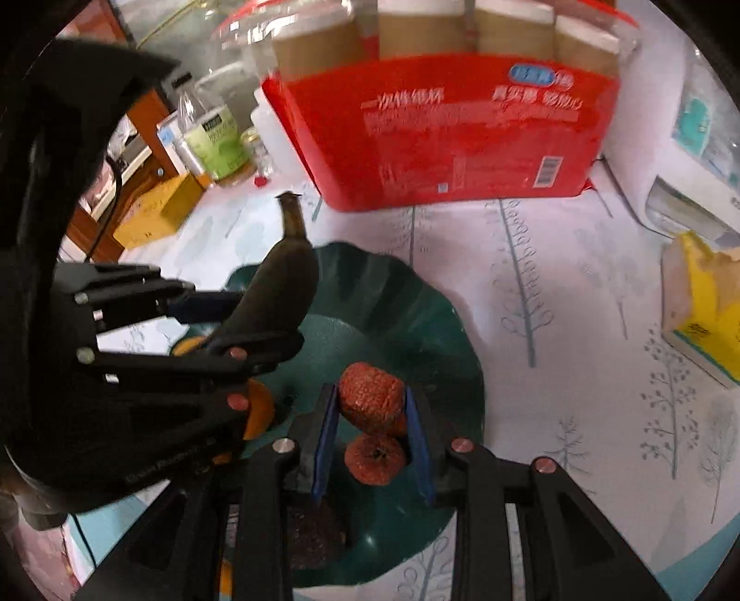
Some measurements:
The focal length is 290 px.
Question: Depth to the spot at <331, 294>, please.
Answer: 20.4 cm

Question: How far apart are the spot at <422, 109> and the red paper-cup pack near <453, 133> in real space, point to point?
Answer: 3.0 cm

Question: Give the depth of the spot at <185, 224> relative to the camera.
Answer: 33.7 cm

Question: What's the distance from my viewpoint to the red paper-cup pack near <453, 133>?
Answer: 16.4 cm

Question: Estimate, in the real 3D scene, the distance from the wrinkly red fruit near <371, 398> to the spot at <185, 224>.
Answer: 39.6 cm

Question: How far away from the viewer does the wrinkly red fruit near <371, 398> sit?
Answer: 10.9 cm

Question: How far into the scene is the spot at <422, 109>, counting from the camera?
Answer: 14.6 cm

Question: So is the spot at <372, 307> further from the camera than 13 cm, would you say? Answer yes or no.
Answer: yes

